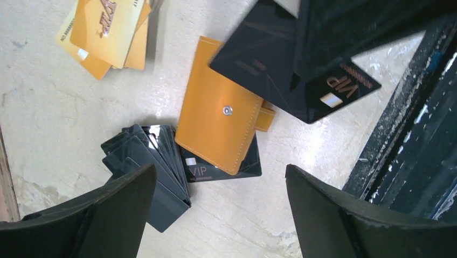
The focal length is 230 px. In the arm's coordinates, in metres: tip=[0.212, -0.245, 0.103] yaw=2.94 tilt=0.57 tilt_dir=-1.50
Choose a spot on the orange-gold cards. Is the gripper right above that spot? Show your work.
Orange-gold cards: at (108, 33)
Going straight down, the gripper lands at: (232, 141)
Gap right in the picture: about -0.113 m
Gap up in the picture: about 0.089 m
Picture right, in the arm's axes = (cos(yaw), sin(yaw)) = (cos(2.94), sin(2.94)) = (-0.980, 0.200)
Picture up, in the arm's axes = (-sin(yaw), cos(yaw)) = (-0.200, -0.980)
Move = gap right * picture right + gap up * picture up = -0.113 * (-0.980, 0.200) + 0.089 * (-0.200, -0.980) = (0.093, -0.110) m
Goal = tip + move = (0.212, -0.245) + (0.093, -0.110) = (0.305, -0.355) m
Length of the move = sqrt(0.093^2 + (-0.110)^2) = 0.144 m
Lined up (within 0.02 m)? 0.144 >= 0.02, so no
